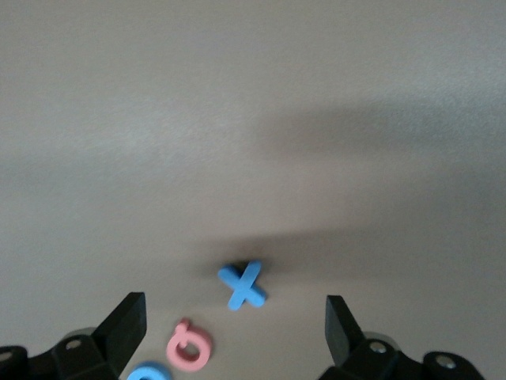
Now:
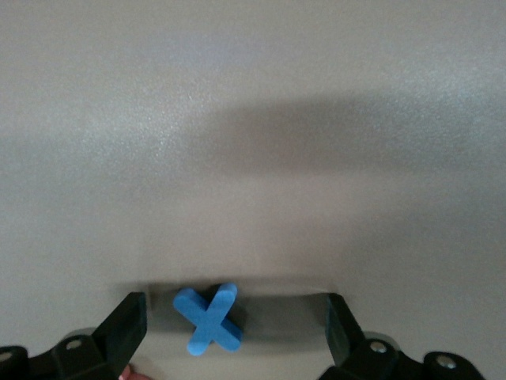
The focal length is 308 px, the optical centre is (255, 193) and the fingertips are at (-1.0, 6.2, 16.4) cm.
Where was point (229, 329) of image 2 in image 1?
[256, 291]
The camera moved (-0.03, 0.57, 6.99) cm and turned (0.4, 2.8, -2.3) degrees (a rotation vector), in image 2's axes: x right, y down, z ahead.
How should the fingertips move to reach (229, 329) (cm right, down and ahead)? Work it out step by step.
Same point in image 1: (256, 291)
Lens distortion: small
Without the rotation = (256, 291) rotated by (-0.4, -2.8, 2.3) degrees = (237, 293)
Shift in y = 293 - 329 = -36 px
Pixels from centre = 293 - 193 = 100 px
Depth = (focal length × move down - pixels from centre × move ahead) / shift = (308 × 0.57 - 100 × 6.99) / (-36) = (175.56 - 699) / (-36) = -523.44 / (-36) = 14.5 cm
Right of the camera = (x - centre x) × depth / focal length = (229 - 255) × 14.5 / 308 = -1.2 cm
Down from the camera = (y - centre y) × depth / focal length = (329 - 193) × 14.5 / 308 = 6.4 cm
From the fingertips = (right, down, depth) - fingertips = (-1.2, 6.4, 14.5) - (-1.0, 6.2, 16.4) = (-0.2, 0.2, -1.9) cm
Would closing now pinch that exact spot? yes
